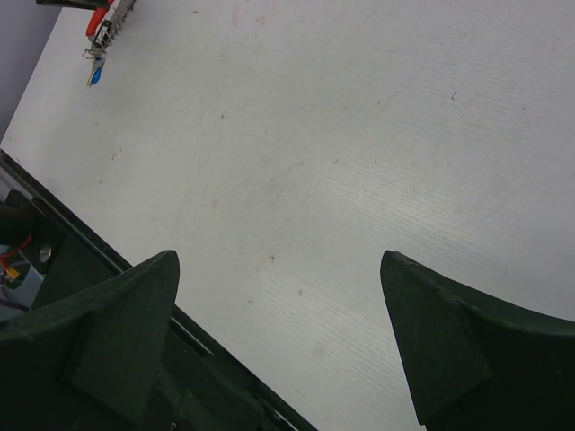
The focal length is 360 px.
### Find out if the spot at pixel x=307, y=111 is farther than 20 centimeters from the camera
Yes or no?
yes

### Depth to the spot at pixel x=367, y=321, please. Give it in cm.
30.3

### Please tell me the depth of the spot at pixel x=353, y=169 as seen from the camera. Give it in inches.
13.3

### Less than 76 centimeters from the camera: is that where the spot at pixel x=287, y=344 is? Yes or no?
yes

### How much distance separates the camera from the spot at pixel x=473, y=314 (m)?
0.079

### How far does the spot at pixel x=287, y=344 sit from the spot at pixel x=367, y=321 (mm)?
81

